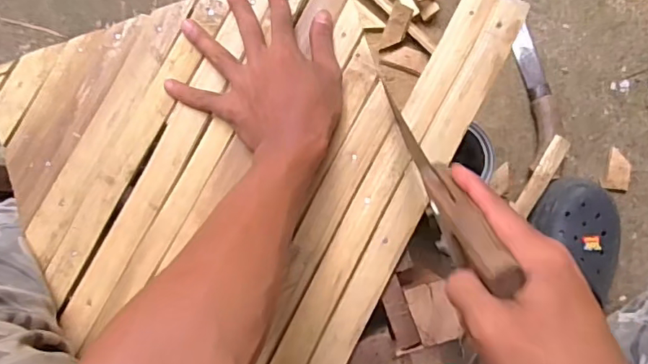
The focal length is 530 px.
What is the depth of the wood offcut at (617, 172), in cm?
72.5
